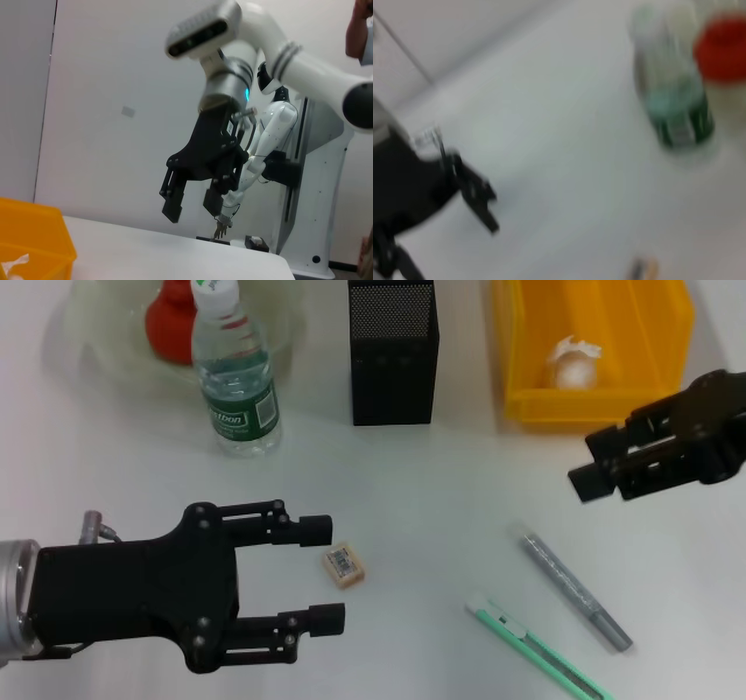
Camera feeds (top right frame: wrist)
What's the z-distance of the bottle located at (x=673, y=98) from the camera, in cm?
41

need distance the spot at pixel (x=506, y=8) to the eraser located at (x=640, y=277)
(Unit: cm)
63

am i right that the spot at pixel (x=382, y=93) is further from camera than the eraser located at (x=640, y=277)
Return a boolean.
True

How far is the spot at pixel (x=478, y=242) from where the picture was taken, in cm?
54

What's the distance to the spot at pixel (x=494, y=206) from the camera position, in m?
0.57

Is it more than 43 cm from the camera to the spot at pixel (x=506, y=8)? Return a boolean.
True

